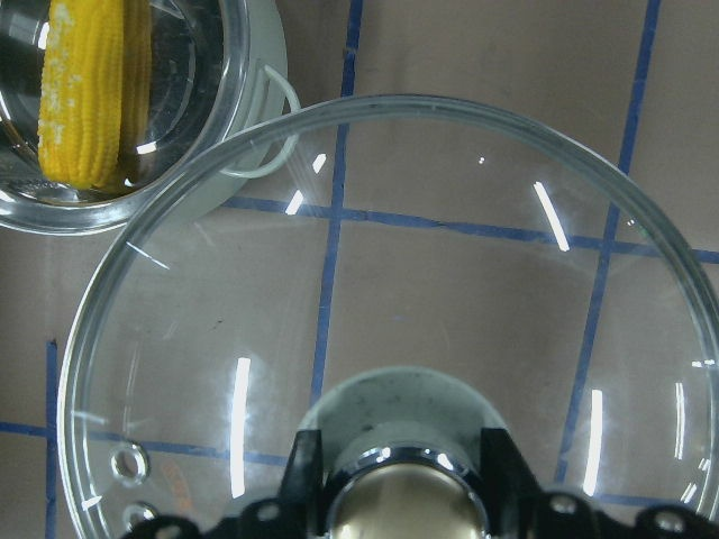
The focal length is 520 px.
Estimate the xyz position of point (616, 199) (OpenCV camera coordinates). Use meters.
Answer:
(0.092, -0.026, 0.189)

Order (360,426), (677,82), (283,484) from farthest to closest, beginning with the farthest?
1. (677,82)
2. (360,426)
3. (283,484)

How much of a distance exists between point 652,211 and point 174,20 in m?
0.359

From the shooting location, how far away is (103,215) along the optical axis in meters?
0.324

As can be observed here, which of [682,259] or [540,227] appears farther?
[540,227]

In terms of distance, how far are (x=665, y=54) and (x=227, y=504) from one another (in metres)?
0.512

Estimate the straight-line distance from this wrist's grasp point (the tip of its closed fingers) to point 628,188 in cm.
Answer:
12.4

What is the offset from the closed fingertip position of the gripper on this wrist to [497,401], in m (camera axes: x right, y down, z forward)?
(0.111, 0.062, 0.314)

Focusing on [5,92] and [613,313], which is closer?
[5,92]

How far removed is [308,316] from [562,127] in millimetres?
268

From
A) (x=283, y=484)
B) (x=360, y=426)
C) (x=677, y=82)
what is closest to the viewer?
(x=283, y=484)

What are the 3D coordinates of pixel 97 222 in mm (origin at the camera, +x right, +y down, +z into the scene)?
(-164, -29, 323)

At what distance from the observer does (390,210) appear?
0.448m

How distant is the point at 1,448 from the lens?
1.622 feet

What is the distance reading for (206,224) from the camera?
0.441 m

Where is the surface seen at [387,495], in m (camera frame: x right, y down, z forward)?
(0.006, 0.056, 0.130)

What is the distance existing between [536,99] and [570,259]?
5.44 inches

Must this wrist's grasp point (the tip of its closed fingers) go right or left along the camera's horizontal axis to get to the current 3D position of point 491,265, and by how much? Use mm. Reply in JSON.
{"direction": "right", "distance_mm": 101}

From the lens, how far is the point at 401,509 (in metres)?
0.129

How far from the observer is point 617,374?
467mm

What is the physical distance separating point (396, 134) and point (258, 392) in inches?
9.63

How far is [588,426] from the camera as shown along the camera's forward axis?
475 mm

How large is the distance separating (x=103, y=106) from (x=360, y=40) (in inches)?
7.94

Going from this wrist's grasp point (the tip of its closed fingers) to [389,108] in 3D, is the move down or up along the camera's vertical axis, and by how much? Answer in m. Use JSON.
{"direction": "up", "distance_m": 0.115}

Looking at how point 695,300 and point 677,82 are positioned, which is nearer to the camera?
point 695,300

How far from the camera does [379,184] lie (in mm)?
444

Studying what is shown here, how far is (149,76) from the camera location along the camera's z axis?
15.68 inches
